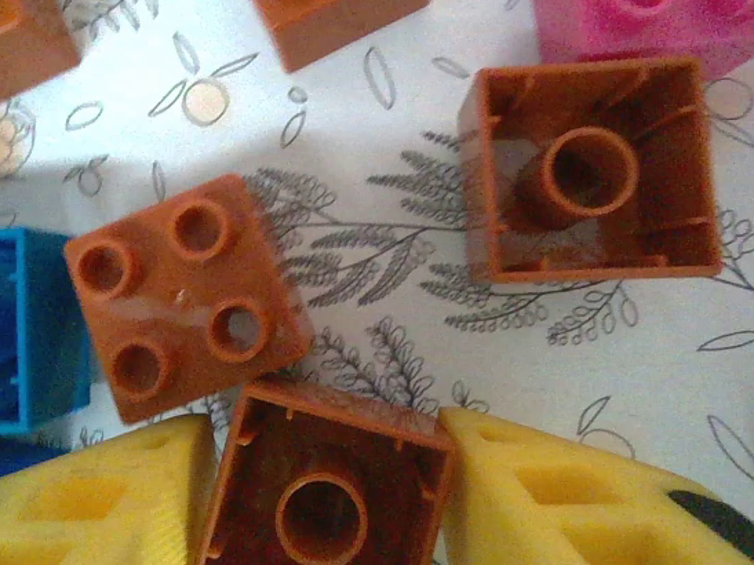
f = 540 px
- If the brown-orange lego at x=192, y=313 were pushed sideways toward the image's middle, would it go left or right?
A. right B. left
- A. right
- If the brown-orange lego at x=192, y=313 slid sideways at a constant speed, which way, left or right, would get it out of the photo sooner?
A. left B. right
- A. left
